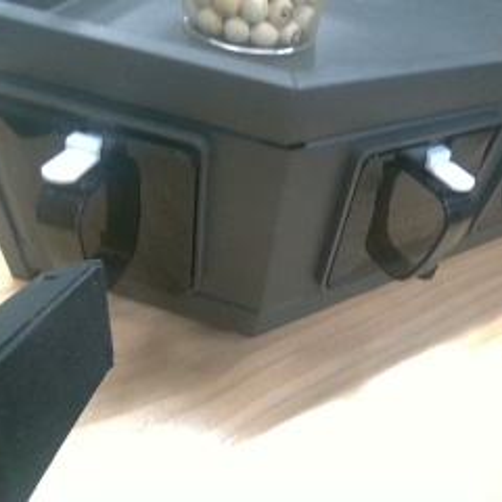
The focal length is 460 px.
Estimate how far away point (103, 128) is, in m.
0.140
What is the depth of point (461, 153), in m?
0.179
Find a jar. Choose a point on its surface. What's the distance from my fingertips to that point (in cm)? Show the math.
Where the fingertips would meet: pixel (314, 281), depth ≈ 11.4 cm
Jar: pixel (252, 26), depth ≈ 16.9 cm
Ahead = object depth − fingertip depth = 16.9 − 11.4 = 5.5 cm
Right of the fingertips ≈ -1.8 cm
Down from the fingertips ≈ -9.2 cm
Straight-line distance = √(ahead² + right² + down²) = √(5.5² + (-1.8)² + (-9.2)²) = 10.9 cm
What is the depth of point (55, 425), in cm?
7.6
